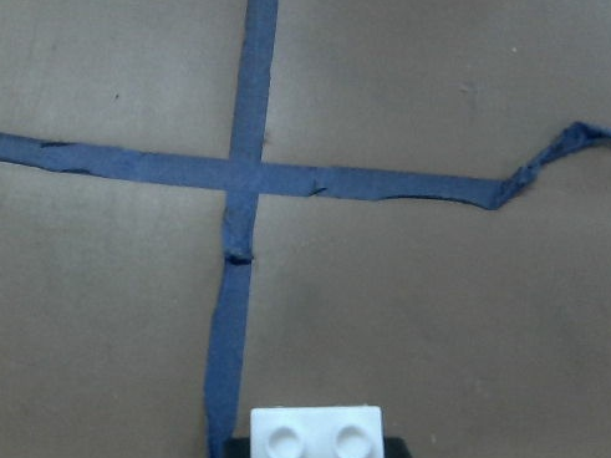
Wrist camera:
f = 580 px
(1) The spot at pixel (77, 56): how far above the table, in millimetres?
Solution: It's 0 mm up.
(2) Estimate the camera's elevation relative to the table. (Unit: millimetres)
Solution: It's 167 mm up.
